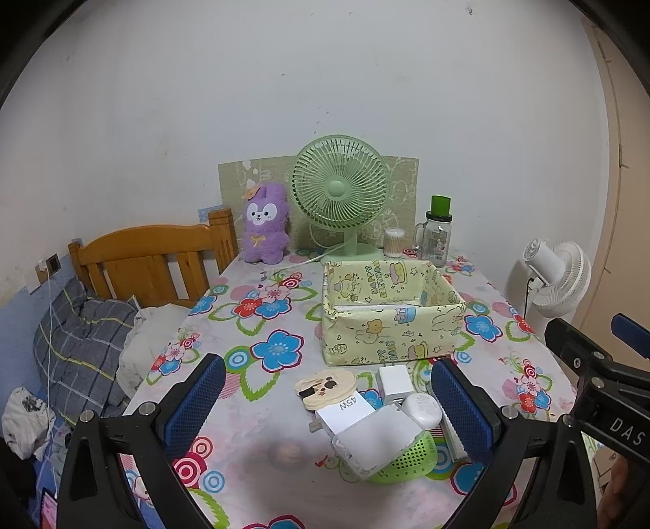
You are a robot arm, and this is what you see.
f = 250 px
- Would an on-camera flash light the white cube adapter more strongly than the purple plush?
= yes
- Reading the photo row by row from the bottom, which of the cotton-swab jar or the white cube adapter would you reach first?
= the white cube adapter
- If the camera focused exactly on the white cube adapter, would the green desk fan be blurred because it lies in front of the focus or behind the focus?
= behind the focus
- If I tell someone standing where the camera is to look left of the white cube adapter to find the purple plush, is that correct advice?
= yes
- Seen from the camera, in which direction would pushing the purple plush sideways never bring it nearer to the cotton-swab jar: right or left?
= left
